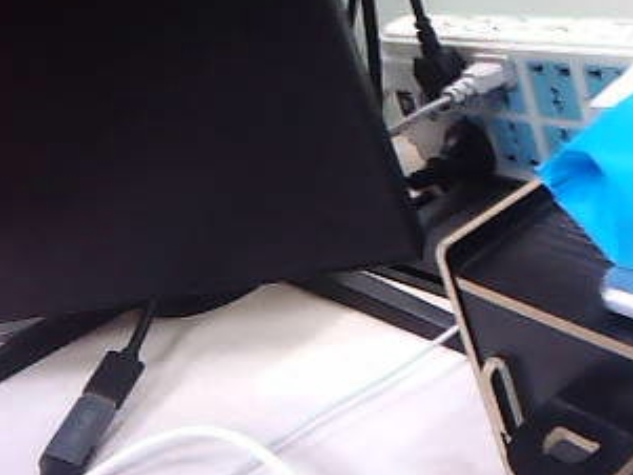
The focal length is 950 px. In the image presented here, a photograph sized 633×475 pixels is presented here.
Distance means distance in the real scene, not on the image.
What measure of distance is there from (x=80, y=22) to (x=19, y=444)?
22.6 centimetres

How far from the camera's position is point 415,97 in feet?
1.971

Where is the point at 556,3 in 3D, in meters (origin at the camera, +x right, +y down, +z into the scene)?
(0.134, -0.132, 0.530)

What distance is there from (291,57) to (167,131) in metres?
0.072

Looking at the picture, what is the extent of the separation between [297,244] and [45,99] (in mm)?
126

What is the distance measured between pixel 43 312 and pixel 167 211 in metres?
0.109

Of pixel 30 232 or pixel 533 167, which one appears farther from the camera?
pixel 533 167

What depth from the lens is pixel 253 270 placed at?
0.467 meters

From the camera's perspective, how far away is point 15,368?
59.5cm

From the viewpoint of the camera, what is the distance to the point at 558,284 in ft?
0.862

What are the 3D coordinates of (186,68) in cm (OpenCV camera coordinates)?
(-5.3, -7.0, 41.5)

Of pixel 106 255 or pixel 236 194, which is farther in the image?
pixel 106 255

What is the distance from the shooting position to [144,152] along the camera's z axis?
0.447 meters

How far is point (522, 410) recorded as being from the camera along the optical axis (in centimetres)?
29.5

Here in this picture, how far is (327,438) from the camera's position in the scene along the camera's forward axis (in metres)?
0.428

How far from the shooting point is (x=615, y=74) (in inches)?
18.60

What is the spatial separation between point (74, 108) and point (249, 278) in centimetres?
10.8

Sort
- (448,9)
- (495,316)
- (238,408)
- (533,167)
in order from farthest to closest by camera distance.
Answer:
(448,9) → (533,167) → (238,408) → (495,316)

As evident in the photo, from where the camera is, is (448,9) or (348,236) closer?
(348,236)

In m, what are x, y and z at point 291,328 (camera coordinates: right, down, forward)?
(-0.014, 0.050, 0.526)

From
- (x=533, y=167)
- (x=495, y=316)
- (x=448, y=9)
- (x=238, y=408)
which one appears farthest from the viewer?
(x=448, y=9)

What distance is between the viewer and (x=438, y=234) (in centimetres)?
55.9

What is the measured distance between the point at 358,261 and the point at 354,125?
0.231 ft
